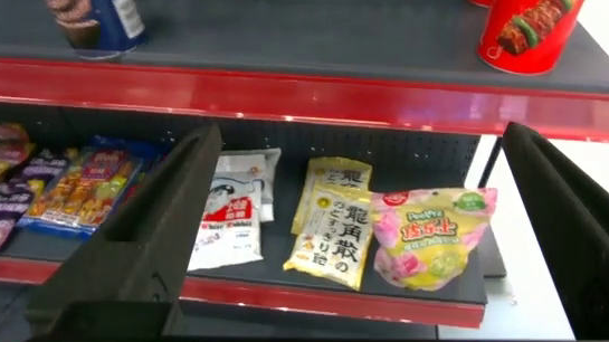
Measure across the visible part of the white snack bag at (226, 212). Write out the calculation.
Physical size ≈ 20.7 cm
Edge pixels: (225, 265), (229, 157)
Size in pixels = sqrt((229 - 225)^2 + (265 - 157)^2) = 108 px
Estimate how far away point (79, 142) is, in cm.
84.4
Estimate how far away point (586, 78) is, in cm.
29.9
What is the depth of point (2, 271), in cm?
65.9
